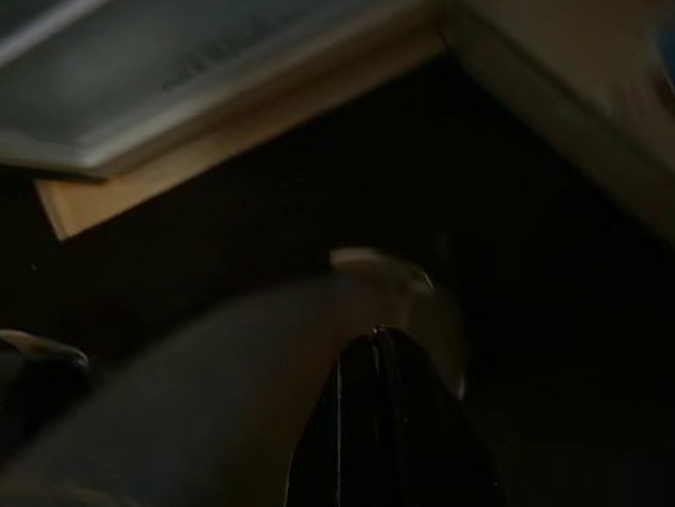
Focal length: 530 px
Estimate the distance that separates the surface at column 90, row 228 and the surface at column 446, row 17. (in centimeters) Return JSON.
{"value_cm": 52.0}
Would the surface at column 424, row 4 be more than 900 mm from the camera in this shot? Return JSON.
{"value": false}
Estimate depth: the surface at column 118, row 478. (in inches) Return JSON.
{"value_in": 4.2}
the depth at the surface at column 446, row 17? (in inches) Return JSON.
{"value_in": 21.7}
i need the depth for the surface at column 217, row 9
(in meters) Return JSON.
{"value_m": 0.459}
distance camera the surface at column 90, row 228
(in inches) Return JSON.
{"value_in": 28.0}
